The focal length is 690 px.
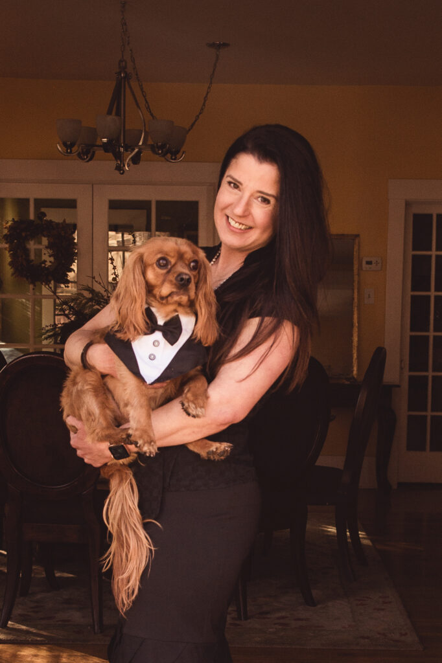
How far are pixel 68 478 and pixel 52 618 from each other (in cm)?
69

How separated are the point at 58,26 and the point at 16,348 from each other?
2534mm

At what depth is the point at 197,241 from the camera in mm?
5699

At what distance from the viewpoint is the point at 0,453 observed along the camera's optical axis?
2.77m

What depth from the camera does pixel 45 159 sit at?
554cm

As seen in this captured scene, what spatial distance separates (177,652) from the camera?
1.30 meters

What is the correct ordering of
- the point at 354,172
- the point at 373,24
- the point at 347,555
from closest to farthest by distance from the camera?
the point at 347,555
the point at 373,24
the point at 354,172

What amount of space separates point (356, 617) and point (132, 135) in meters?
3.14

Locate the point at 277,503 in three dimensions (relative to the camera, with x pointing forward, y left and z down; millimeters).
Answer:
(3082, -253, 769)

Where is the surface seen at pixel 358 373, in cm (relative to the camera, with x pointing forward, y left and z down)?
(558, -111, 34)

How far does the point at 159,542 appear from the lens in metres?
1.31

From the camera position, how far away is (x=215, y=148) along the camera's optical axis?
557cm

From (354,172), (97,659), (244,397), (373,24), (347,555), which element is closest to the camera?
(244,397)

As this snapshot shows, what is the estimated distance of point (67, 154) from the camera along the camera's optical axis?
166 inches

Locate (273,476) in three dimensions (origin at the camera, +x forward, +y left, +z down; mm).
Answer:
(3082, -236, 647)

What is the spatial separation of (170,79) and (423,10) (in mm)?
2117

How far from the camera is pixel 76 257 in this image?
220 inches

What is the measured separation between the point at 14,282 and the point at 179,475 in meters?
4.65

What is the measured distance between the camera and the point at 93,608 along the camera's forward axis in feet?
9.34

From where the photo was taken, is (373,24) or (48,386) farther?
(373,24)

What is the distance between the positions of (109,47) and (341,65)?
1.68 metres

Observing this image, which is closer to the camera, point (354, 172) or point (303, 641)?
point (303, 641)
